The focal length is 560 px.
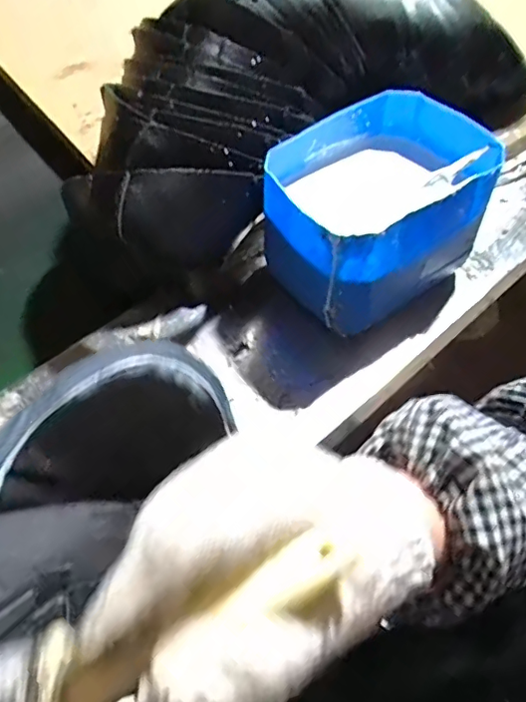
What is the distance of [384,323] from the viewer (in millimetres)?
531

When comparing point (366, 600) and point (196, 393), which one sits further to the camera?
point (196, 393)

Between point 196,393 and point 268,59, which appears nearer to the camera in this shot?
point 196,393

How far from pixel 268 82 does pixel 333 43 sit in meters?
0.082

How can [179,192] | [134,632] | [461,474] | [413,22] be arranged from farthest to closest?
[413,22] > [179,192] > [461,474] > [134,632]

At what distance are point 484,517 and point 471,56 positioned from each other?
557 mm

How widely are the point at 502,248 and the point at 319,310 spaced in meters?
0.235

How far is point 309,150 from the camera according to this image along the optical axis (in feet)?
1.694

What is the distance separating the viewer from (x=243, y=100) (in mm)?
492

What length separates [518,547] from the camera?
8.93 inches

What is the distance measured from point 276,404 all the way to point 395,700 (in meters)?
0.238

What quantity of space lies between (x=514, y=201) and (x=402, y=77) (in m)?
0.194

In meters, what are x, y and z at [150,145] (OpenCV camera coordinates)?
(-0.092, -0.169, 0.462)

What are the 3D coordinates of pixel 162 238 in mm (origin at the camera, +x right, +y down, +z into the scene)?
(-86, -96, 481)

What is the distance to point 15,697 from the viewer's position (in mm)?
185

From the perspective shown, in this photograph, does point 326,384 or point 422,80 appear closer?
point 326,384

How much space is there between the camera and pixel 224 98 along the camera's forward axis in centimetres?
48.8

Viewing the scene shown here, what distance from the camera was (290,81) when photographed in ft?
1.702

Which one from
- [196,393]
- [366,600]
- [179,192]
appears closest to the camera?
[366,600]

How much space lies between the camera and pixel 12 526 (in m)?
0.269

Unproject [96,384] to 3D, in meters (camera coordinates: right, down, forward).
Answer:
(-0.086, 0.017, 0.291)

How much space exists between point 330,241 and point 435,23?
0.309 metres

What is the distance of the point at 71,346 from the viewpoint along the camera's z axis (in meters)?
0.518
